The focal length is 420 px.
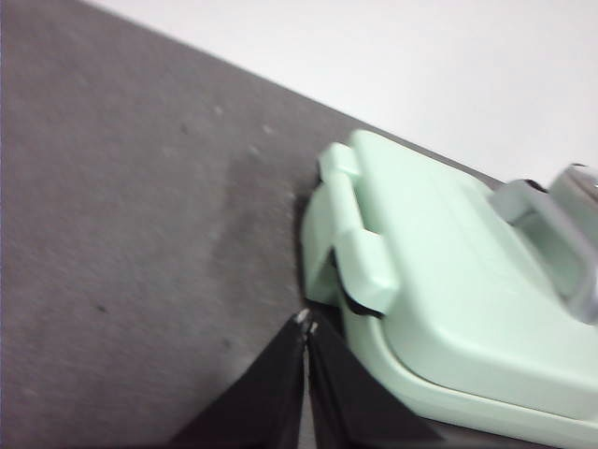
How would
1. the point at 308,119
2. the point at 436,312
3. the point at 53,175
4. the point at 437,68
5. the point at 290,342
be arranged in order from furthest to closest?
the point at 437,68, the point at 308,119, the point at 53,175, the point at 436,312, the point at 290,342

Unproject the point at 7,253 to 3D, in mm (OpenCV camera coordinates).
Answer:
(-167, 16, 238)

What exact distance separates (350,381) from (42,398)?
175mm

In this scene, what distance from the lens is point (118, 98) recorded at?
0.422 metres

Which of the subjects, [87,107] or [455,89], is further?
[455,89]

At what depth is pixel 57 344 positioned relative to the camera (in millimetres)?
213

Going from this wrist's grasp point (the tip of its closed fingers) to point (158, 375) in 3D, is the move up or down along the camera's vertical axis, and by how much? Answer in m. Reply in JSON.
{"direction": "down", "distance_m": 0.049}

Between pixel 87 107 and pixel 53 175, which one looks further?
pixel 87 107

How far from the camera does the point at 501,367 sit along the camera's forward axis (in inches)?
8.69

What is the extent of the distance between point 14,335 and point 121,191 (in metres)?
0.137

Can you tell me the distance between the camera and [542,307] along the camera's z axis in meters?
0.273

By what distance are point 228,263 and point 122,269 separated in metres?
0.073

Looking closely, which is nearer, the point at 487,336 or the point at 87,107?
the point at 487,336

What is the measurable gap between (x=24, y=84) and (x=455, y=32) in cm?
58.4

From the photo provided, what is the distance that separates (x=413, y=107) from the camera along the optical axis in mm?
730

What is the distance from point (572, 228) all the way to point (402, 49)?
45.6 centimetres

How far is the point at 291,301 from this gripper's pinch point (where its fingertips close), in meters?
0.189

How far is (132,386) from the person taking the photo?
0.700 feet

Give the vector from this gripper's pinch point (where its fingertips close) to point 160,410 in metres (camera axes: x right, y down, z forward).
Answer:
(-0.073, 0.062, 0.088)

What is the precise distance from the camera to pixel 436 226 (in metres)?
0.299

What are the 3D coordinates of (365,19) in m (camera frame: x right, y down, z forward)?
(0.090, -0.308, 0.639)

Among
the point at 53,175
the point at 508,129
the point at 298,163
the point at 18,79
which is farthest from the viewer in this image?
the point at 508,129

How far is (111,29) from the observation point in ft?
1.808

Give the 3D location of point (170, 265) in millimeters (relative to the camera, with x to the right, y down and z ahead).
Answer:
(-91, 27, 285)

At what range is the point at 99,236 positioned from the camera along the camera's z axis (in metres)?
0.277

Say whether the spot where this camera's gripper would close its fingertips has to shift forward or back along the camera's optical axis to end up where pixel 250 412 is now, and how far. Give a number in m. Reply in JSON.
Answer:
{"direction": "back", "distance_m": 0.049}

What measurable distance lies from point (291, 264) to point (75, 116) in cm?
22.6
